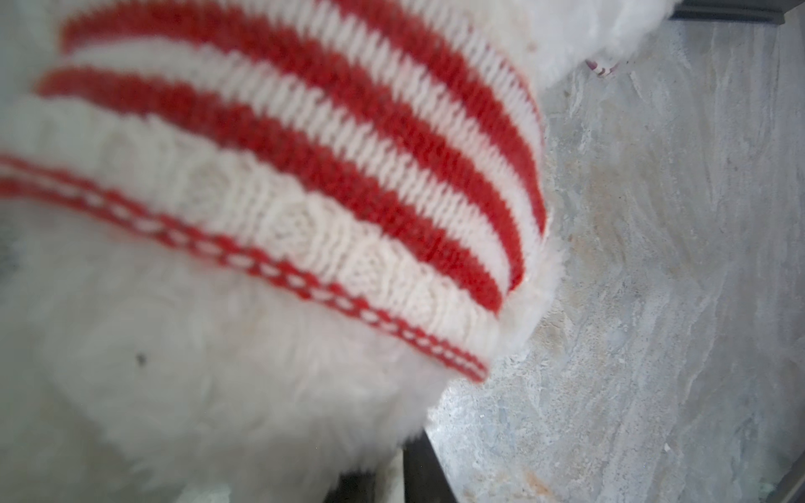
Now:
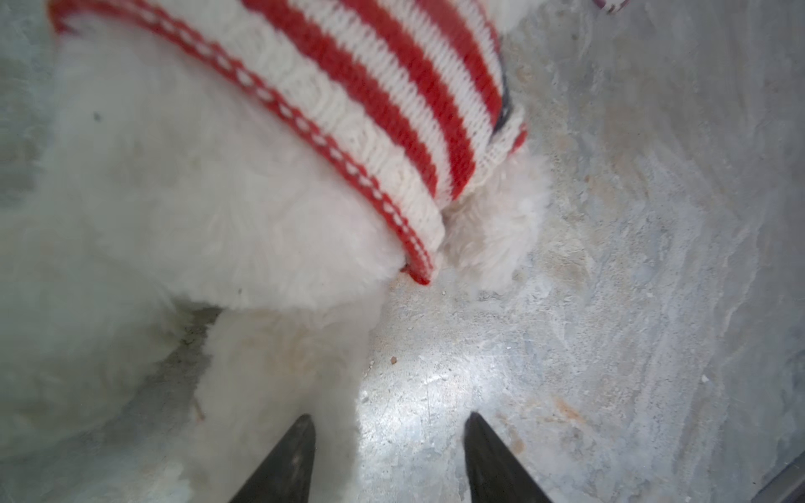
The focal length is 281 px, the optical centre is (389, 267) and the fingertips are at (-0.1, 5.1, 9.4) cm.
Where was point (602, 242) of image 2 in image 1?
[580, 304]
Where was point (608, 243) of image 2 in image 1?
[587, 305]
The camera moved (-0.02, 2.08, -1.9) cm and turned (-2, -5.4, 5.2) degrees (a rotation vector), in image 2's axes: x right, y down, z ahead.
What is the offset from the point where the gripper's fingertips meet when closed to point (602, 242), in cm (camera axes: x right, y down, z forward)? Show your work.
Same point in image 1: (580, 304)
Lens distortion: small, but non-square pixels can throw off triangulation
Depth by eye ≈ 19.7 cm
Right of the camera = (x - centre x) * depth / focal length = (602 - 389) * 19.7 / 281 = 14.9 cm
Down from the camera = (y - centre y) * depth / focal length = (242 - 267) * 19.7 / 281 = -1.8 cm
From the fingertips = (right, down, depth) - fingertips = (14.9, -1.8, 19.7) - (-0.1, 5.1, 9.4) = (15.0, -6.9, 10.3) cm
Would closing now pinch that exact spot? no
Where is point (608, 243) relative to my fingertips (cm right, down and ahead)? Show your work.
Same point in image 1: (587, 305)
Lens distortion: small, but non-square pixels can throw off triangulation
Depth by eye ≈ 19.8 cm
Right of the camera ≈ 15.6 cm
Down from the camera ≈ -1.6 cm
From the fingertips = (right, down, depth) - fingertips = (15.6, -1.6, 19.8) - (-0.1, 5.1, 9.4) = (15.7, -6.7, 10.4) cm
Would closing now pinch that exact spot? no
